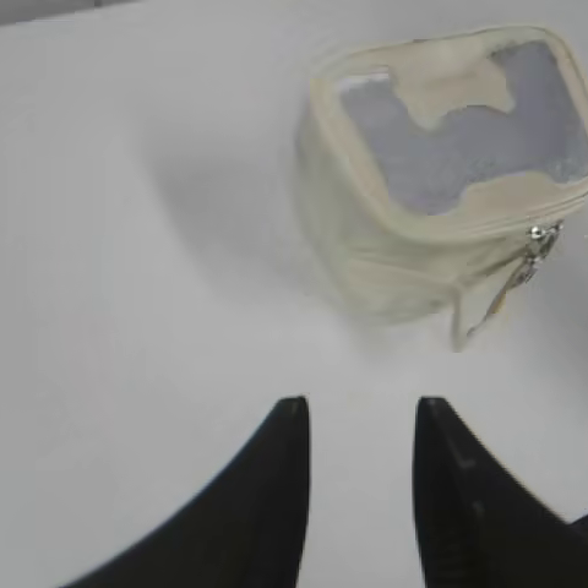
> Figure out whether the bag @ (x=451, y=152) lies left or right of the hand.
right
> In the wrist camera's image, what's the vertical gap between the bag and the gripper's pointing direction? Answer in centimetres.
up: 1.5
> Tell me how much farther the gripper must advance to line up with the bag. Answer in centimetres. Leave out the unit.
26.1
